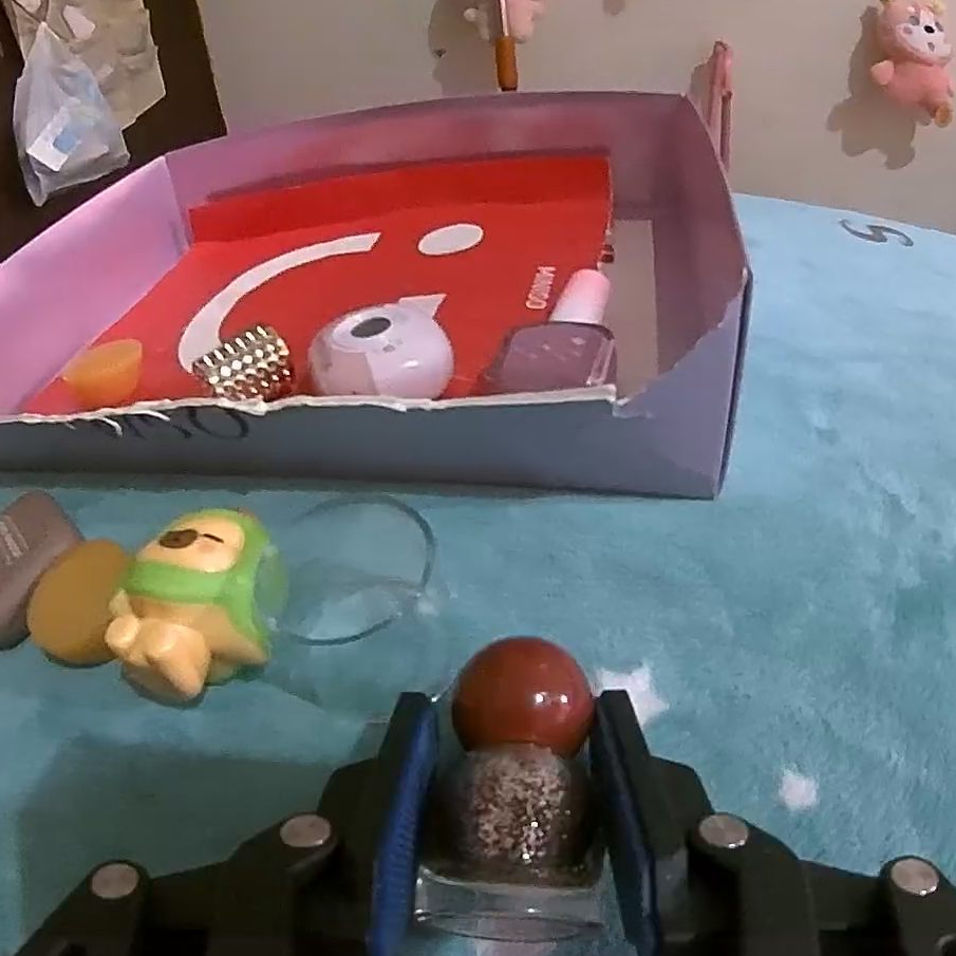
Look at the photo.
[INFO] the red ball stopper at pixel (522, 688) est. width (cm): 2.5
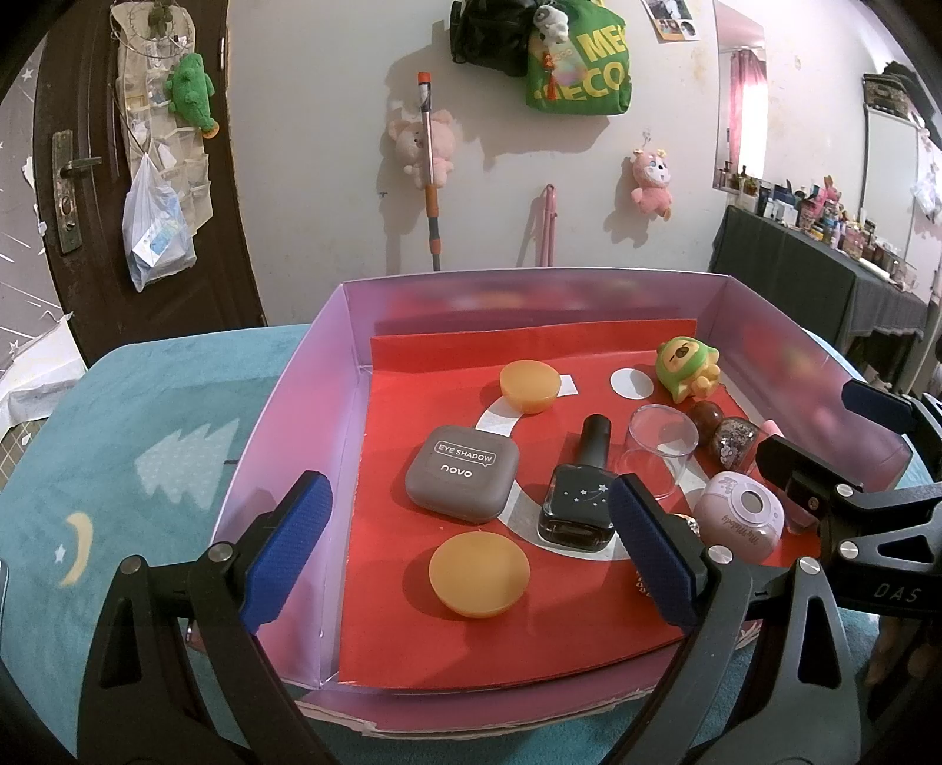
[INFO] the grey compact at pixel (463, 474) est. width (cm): 4.7
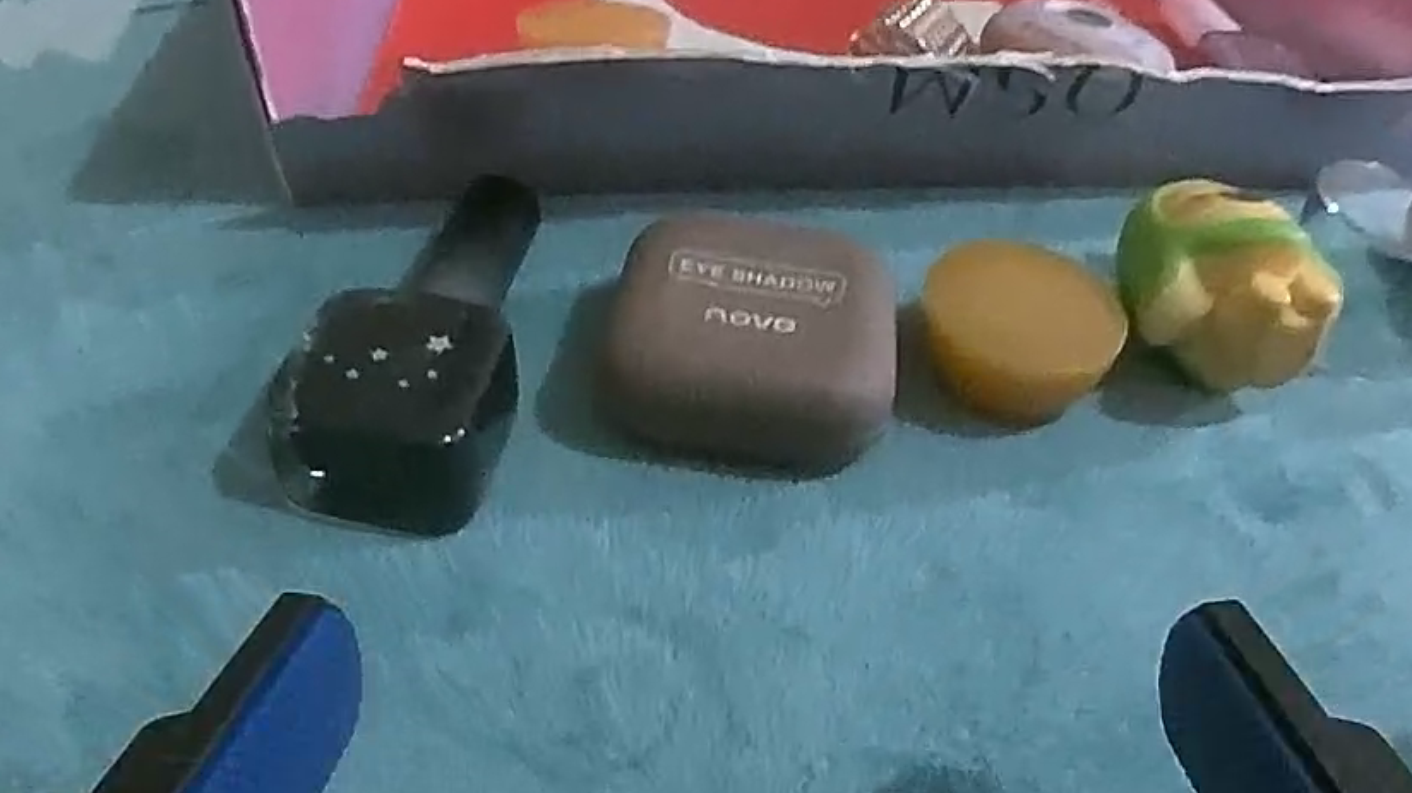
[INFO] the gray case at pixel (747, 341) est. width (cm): 4.6
